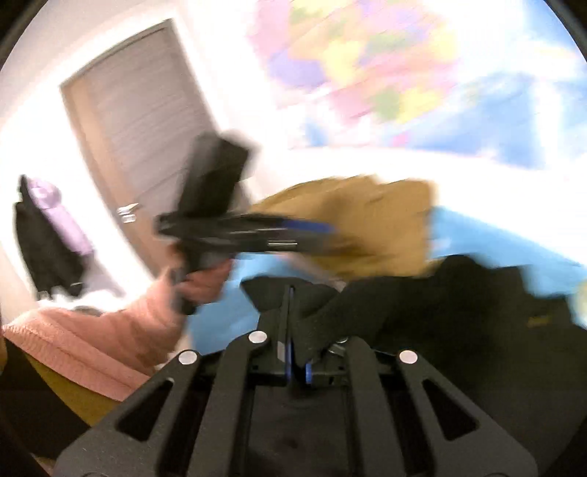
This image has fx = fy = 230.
Does pixel <355, 222> lie farther from the camera than pixel <105, 239>? Return a boolean. -> false
Estimate how far from the lens pixel <453, 123> is. I need it in mm. Number only. -> 252
How do pixel <445, 241> and pixel <139, 313> compare, which is closer to the camera? -> pixel <139, 313>
Tell me whether pixel <214, 293> is closer to the camera than pixel <199, 191>. Return a boolean. -> false
